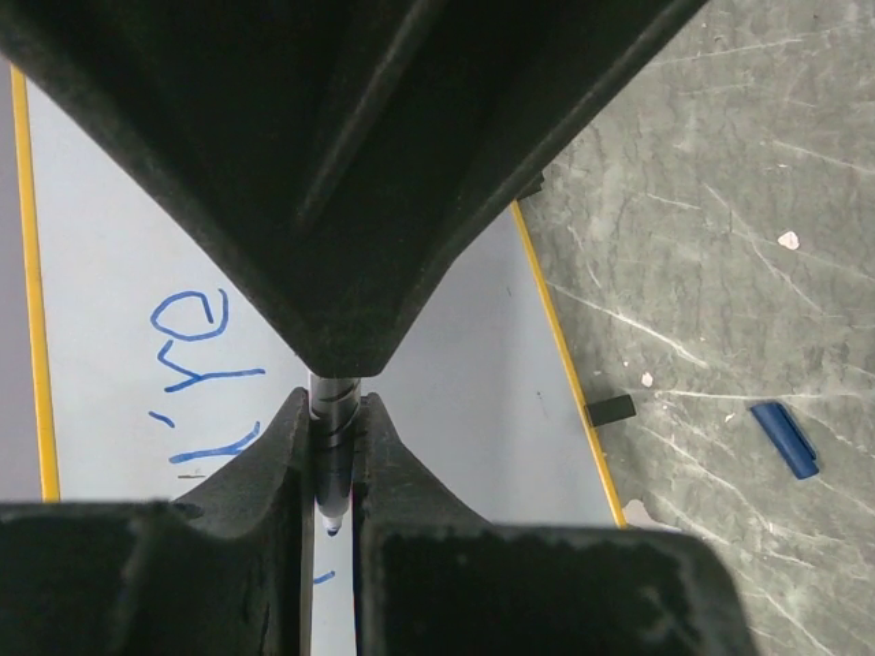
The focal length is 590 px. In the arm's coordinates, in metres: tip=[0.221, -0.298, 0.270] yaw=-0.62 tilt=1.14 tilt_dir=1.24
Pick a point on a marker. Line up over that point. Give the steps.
Marker: at (332, 458)
Going straight down, the gripper lands at: (558, 420)
Error right in the image ≈ 0.026 m, ignoring height (the point only appears left of the landing spot because of the viewpoint)
Error up in the image ≈ -0.012 m
Image right, in the arm's axes = (cos(yaw), sin(yaw)) = (cos(-0.62), sin(-0.62)) = (0.814, -0.581)
Image up, in the arm's axes = (-sin(yaw), cos(yaw)) = (0.581, 0.814)
Move = error right × image right + error up × image up = 0.026 × (0.814, -0.581) + (-0.012) × (0.581, 0.814) = (0.014, -0.025) m
Goal = tip + move = (0.221, -0.298) + (0.014, -0.025) = (0.235, -0.323) m
Distance to move = √(0.014² + (-0.025)²) = 0.029 m
Already lined up (within 0.02 m)? 0.029 ≥ 0.02, so no
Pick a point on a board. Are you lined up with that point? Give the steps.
Board: at (446, 369)
Going straight down, the gripper lands at: (558, 420)
Error right in the image ≈ -0.047 m
Error up in the image ≈ 0.026 m
Image right, in the arm's axes = (cos(yaw), sin(yaw)) = (cos(-0.62), sin(-0.62)) = (0.814, -0.581)
Image up, in the arm's axes = (-sin(yaw), cos(yaw)) = (0.581, 0.814)
Move = error right × image right + error up × image up = -0.047 × (0.814, -0.581) + 0.026 × (0.581, 0.814) = (-0.023, 0.048) m
Goal = tip + move = (0.221, -0.298) + (-0.023, 0.048) = (0.198, -0.250) m
Distance to move = √((-0.023)² + 0.048²) = 0.053 m
Lined up (within 0.02 m)? 0.053 ≥ 0.02, so no
